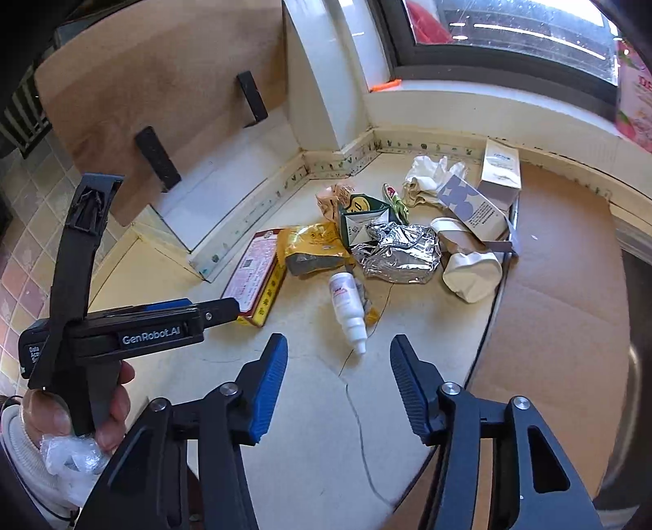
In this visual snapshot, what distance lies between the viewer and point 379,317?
0.655 feet

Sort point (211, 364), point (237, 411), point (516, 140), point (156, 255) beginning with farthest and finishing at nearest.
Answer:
1. point (156, 255)
2. point (516, 140)
3. point (211, 364)
4. point (237, 411)

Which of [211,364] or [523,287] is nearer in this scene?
[523,287]

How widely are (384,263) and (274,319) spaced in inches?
4.51

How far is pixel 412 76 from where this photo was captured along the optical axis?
36.8 cm

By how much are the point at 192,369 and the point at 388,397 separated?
0.20 meters

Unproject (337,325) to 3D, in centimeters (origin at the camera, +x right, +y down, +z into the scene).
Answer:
(0.9, 5.0, 20.9)

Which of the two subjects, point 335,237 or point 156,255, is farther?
point 156,255

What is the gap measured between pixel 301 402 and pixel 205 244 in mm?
252

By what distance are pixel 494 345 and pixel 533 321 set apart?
41 mm

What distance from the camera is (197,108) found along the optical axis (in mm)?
233

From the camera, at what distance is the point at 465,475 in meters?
0.04

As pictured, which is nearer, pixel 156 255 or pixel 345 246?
pixel 345 246

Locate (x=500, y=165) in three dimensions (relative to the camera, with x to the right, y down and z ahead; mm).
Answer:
(214, -129, 244)

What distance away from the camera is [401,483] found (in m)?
0.11

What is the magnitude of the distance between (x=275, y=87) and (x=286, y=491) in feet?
1.54

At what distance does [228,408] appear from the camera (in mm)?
67

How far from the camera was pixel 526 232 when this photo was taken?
19.4cm

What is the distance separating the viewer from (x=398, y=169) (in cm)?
35.4

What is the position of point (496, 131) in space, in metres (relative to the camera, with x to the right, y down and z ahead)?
(0.255, -0.210, 0.283)

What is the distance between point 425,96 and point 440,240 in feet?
0.89

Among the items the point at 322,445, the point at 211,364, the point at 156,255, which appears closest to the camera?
the point at 322,445

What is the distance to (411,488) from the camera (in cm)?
10.9
